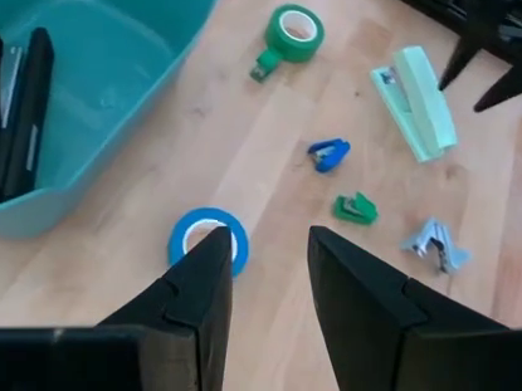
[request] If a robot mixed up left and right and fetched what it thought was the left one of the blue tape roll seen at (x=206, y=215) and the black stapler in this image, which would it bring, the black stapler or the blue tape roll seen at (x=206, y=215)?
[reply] the blue tape roll
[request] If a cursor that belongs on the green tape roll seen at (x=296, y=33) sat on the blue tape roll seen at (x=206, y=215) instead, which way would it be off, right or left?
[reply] left
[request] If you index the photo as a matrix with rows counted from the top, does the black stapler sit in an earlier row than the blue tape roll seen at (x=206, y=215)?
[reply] yes
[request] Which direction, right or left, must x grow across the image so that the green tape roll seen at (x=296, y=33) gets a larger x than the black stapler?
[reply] right
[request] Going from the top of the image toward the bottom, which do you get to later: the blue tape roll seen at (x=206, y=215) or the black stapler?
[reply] the blue tape roll
